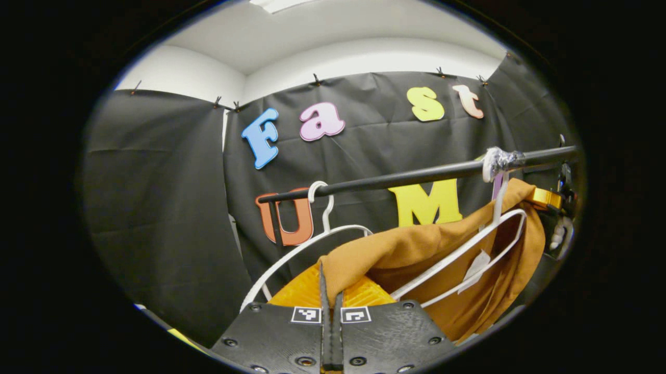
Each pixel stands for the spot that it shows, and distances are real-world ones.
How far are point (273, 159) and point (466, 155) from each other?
89.1 centimetres

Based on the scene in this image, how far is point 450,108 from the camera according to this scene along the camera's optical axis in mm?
589

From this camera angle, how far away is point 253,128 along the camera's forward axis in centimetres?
72.4

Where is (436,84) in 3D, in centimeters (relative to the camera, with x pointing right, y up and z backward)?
(53.2, 64.4, -59.6)

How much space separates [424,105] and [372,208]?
0.596 metres

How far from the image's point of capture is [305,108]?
27.70 inches

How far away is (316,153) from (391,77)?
60.5cm

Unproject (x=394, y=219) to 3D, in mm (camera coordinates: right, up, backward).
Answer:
(228, -133, -635)

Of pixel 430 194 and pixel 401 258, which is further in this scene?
pixel 430 194

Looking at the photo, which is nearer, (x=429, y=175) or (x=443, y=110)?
(x=429, y=175)

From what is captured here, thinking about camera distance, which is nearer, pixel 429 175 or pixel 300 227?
pixel 429 175

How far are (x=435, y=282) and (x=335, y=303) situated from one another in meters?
0.134

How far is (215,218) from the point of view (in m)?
0.625

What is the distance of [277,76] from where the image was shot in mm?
1143

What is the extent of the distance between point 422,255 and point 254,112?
3.185ft

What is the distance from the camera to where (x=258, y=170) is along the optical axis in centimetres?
73.3

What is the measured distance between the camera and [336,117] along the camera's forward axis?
0.676 meters

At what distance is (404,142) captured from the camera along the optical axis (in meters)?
0.633

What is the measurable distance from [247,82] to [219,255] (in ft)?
5.922

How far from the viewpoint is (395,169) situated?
0.636m

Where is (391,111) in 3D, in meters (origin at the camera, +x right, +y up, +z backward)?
(0.241, 0.400, -0.646)
